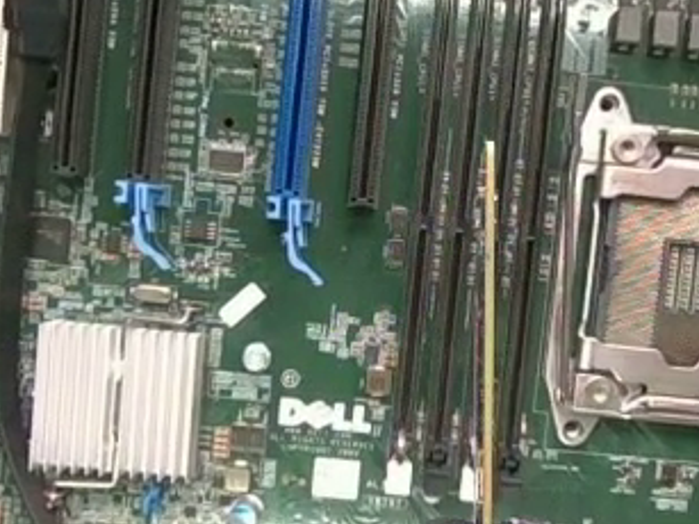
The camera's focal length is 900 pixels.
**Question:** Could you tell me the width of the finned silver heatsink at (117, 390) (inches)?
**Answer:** about 1.8 in

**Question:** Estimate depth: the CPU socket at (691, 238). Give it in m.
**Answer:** about 0.259 m

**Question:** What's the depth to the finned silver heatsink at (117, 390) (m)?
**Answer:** about 0.250 m

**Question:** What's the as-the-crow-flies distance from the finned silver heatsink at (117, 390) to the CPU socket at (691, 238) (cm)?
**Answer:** about 16.9 cm

